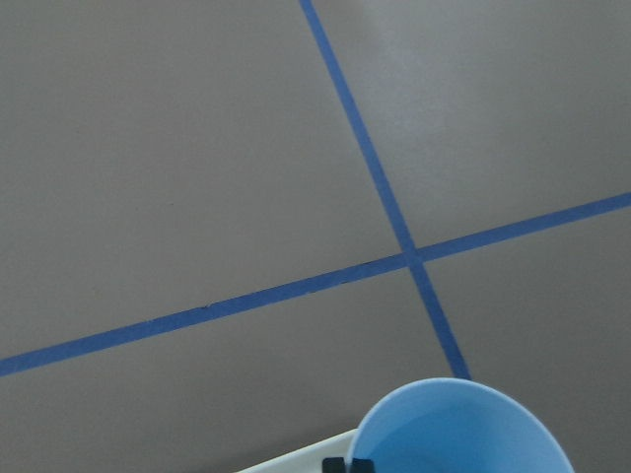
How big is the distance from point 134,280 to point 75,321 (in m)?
0.04

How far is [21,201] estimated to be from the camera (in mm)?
300

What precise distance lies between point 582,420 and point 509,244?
0.11 meters

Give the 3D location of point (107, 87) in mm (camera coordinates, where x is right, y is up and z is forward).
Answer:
(-157, 115, 346)

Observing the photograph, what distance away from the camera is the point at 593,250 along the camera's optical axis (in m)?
0.30

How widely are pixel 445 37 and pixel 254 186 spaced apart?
21.6 centimetres

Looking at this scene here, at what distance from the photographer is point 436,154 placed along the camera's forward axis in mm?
334

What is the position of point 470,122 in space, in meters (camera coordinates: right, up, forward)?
(0.118, 0.089, 0.349)

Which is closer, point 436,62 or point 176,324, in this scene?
point 176,324

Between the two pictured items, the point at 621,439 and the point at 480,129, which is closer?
the point at 621,439

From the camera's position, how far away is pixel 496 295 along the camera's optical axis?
28.8cm

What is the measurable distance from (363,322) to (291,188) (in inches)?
4.09

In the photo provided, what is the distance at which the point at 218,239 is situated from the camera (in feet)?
0.97

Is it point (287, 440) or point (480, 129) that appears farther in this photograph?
point (480, 129)

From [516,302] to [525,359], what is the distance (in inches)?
1.39

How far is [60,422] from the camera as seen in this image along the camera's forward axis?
243 mm

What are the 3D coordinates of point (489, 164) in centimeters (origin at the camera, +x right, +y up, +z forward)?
(12.6, 5.5, 33.2)

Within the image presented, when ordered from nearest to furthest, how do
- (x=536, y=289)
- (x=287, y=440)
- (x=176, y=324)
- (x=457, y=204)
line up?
(x=287, y=440) < (x=176, y=324) < (x=536, y=289) < (x=457, y=204)

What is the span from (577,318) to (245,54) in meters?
0.31

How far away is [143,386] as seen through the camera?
253 millimetres

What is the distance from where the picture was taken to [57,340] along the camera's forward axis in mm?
262

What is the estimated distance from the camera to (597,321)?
0.28m

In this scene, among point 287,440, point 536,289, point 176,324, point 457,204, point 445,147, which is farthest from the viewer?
point 445,147
